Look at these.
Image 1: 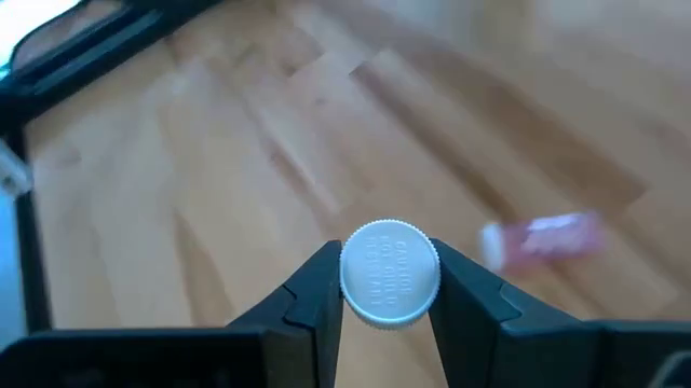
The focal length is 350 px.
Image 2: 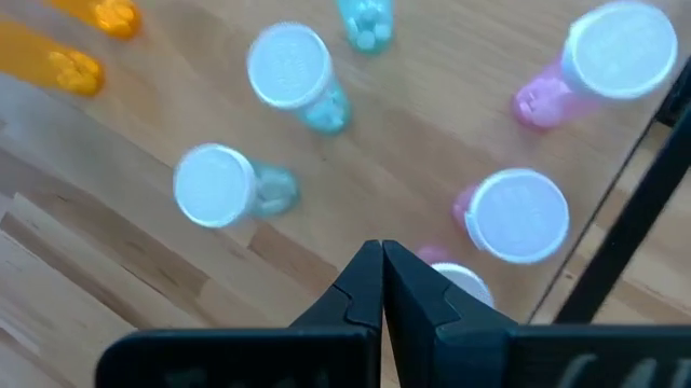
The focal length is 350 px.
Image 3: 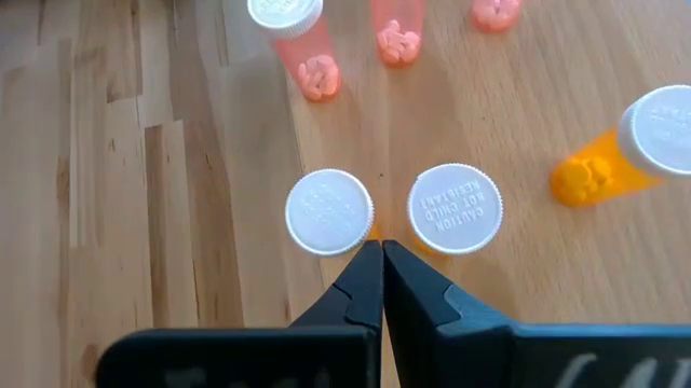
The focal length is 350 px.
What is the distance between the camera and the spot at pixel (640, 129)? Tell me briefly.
Depth: 9.8 cm.
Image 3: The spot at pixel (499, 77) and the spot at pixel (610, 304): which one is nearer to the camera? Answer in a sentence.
The spot at pixel (610, 304) sits closer.
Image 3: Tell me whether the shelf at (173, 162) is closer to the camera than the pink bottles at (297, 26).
no
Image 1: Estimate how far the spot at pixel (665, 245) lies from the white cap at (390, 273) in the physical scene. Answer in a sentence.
They're about 21.2 cm apart.
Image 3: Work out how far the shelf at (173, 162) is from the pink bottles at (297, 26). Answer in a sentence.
It comes to 28.4 cm.
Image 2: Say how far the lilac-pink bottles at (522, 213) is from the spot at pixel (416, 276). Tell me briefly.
About 4.1 cm.
